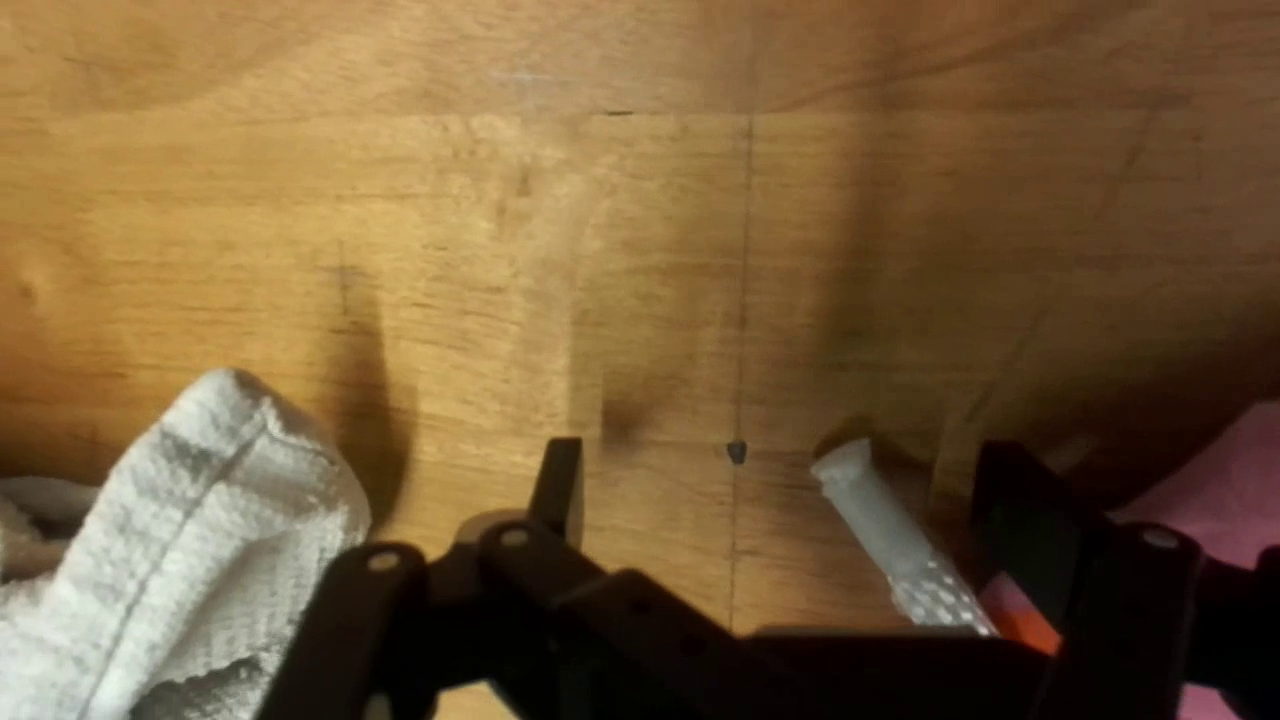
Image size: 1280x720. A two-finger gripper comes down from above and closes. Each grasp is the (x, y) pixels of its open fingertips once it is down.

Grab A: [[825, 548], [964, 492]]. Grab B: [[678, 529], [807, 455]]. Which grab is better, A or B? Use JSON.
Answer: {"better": "A", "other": "slips"}

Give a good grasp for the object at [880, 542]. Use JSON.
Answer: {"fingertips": [[821, 552], [959, 474]]}

